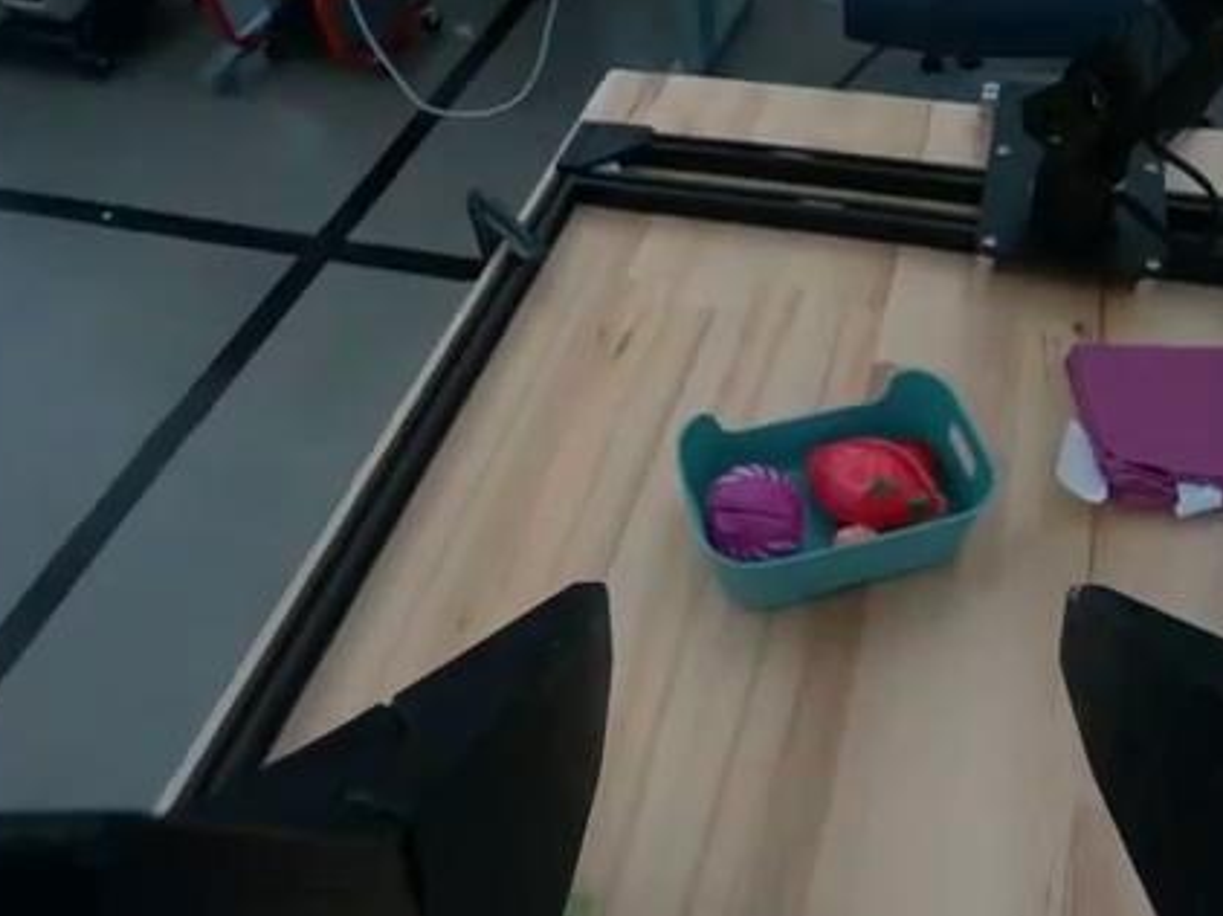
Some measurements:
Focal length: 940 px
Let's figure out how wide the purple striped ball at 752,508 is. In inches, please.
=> 2.0 in
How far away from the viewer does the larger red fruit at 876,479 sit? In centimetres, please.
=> 48.9 cm
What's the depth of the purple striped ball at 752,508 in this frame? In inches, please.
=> 19.0 in
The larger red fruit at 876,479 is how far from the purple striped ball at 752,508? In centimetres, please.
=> 6.7 cm
